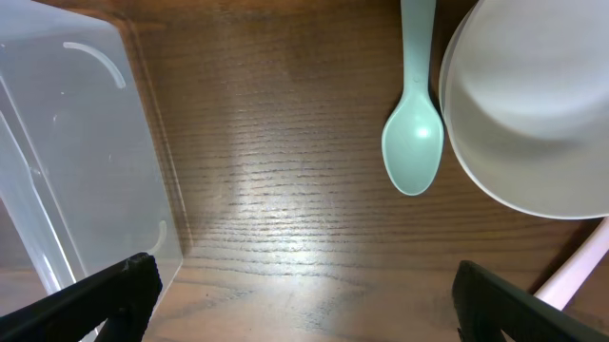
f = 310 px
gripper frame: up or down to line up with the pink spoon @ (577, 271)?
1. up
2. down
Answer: 2. down
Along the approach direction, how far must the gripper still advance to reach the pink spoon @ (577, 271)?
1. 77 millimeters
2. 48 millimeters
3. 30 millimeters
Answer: 1. 77 millimeters
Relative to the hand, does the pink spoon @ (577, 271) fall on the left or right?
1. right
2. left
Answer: 1. right
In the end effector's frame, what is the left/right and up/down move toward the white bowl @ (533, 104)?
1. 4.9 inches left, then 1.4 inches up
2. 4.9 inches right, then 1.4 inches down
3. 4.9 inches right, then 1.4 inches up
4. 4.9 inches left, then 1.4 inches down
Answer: 3. 4.9 inches right, then 1.4 inches up
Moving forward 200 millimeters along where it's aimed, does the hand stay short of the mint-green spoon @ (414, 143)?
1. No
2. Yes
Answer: 1. No
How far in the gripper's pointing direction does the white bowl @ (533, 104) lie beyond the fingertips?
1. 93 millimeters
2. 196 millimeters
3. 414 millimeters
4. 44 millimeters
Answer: 1. 93 millimeters
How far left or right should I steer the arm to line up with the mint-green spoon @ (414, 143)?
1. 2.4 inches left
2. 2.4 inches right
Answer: 2. 2.4 inches right
